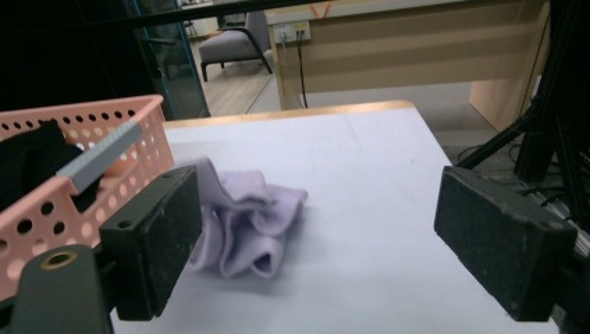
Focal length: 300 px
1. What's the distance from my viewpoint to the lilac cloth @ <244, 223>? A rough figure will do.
8 inches
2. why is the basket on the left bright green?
it isn't green, the basket is pink.
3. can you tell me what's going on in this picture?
a gripper is over a white table with a crumpled light purple cloth on it and a pink basket holding something dark to the left, with a chair and a desk in the background.
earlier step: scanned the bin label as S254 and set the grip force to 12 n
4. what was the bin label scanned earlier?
S254
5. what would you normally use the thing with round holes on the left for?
holding or carrying items like laundry
